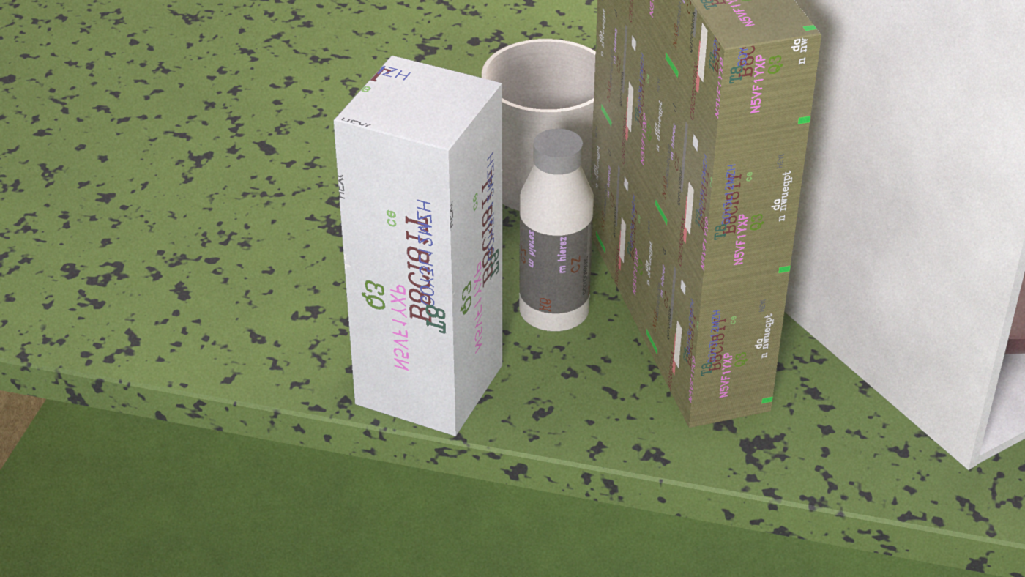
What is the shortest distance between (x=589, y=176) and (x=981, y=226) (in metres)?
0.339

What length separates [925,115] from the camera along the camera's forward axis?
3.212 feet

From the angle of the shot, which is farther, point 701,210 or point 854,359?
point 854,359

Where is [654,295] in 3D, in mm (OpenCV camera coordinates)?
(88, 4, 1108)

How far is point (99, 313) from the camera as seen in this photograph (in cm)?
116.7

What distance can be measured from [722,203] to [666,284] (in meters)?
0.113

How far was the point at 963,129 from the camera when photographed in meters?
0.957

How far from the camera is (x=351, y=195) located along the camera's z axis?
39.08 inches

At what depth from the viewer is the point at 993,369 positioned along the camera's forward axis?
1.009 m

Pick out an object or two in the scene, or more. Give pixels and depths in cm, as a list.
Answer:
- bottle [556,234]: 110.3 cm

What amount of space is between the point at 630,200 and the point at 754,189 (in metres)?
0.155

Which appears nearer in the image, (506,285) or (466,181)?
(466,181)

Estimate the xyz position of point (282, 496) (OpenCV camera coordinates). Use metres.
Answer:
(-0.266, 0.240, 2.058)

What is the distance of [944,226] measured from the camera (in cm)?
99.9

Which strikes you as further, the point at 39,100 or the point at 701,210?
the point at 39,100

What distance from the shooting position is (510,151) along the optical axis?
48.11 inches

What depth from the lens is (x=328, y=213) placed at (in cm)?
124.8

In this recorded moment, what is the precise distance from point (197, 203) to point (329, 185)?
9.4 centimetres
